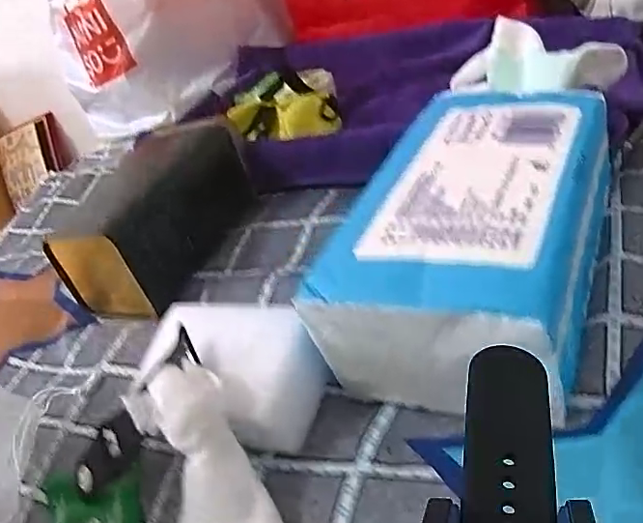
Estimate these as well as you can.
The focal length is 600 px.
How far does the camera sit from the smooth black strap located at (x=507, y=480)? No need to be exact. Write numbers in words.
Answer: one hundred seven millimetres
Which one is farther, camera-wise: the surface at (x=259, y=151) or the surface at (x=613, y=449)?
Answer: the surface at (x=259, y=151)
Does the camera see the surface at (x=157, y=122) from a shorter distance than the surface at (x=540, y=418)? Write 1 for yes and 0 for no.
Answer: 0
What depth does the camera see the surface at (x=556, y=242) at? No need to be exact. Write numbers in words.
Answer: one hundred eighty-three millimetres
Give the depth of the surface at (x=496, y=331) relative to the camera. No need to be exact. Write numbers in words.
Answer: one hundred seventy-one millimetres
Range to the surface at (x=18, y=378)? No need to be exact. Write numbers in words.
Answer: three hundred forty-two millimetres
